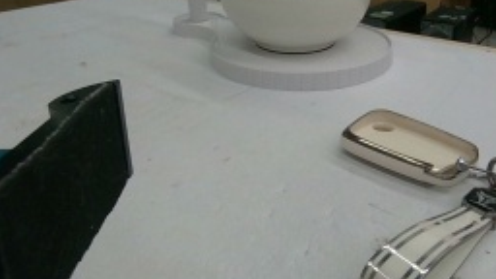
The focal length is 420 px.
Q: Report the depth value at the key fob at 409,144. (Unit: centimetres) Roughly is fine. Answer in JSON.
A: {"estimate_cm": 23}
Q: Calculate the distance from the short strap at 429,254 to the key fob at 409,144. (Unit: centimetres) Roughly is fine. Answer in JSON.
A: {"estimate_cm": 9}
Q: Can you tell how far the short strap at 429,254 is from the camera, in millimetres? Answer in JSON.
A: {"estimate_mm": 150}
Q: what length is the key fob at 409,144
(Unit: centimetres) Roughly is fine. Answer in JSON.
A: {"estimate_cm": 7}
